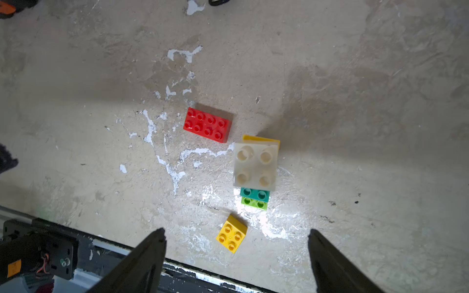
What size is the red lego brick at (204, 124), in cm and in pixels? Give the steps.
Physical size ≈ 6.7 cm
Edges: (185, 118), (228, 132)
Size in pixels = √((228 − 185)² + (132 − 118)²) = 45 px
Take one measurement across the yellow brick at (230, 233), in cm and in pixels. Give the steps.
Physical size ≈ 3.1 cm
Edges: (222, 228), (242, 240)
Size in pixels = √((242 − 222)² + (240 − 228)²) = 23 px
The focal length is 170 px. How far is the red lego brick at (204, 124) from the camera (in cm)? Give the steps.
Depth = focal length × physical size ÷ size in pixels = 170 × 6.7 ÷ 45 = 25.3 cm
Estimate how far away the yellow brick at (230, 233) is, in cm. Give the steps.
Depth = focal length × physical size ÷ size in pixels = 170 × 3.1 ÷ 23 = 22.9 cm
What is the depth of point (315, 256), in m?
0.087
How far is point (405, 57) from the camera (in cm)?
19.4
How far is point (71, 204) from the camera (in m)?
0.323
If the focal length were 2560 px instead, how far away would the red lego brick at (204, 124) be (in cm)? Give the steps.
Depth = focal length × physical size ÷ size in pixels = 2560 × 6.7 ÷ 45 = 381.2 cm
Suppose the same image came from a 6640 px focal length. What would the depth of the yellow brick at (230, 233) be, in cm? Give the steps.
Depth = focal length × physical size ÷ size in pixels = 6640 × 3.1 ÷ 23 = 895.0 cm
